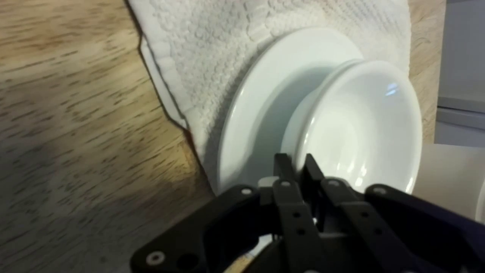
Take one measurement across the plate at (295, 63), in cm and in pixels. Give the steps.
Physical span ≈ 13.3 cm
Edges: (211, 186), (332, 29)
Span in pixels = √((332 - 211)² + (186 - 29)²) = 198 px
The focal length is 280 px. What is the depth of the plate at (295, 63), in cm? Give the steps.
Depth = focal length · physical span / span in pixels = 280 · 13.3 / 198 = 18.8 cm
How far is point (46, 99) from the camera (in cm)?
11.6
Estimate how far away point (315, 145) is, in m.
0.21
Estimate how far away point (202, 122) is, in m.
0.16
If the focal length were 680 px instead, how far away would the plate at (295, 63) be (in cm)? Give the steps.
Depth = focal length · physical span / span in pixels = 680 · 13.3 / 198 = 45.7 cm
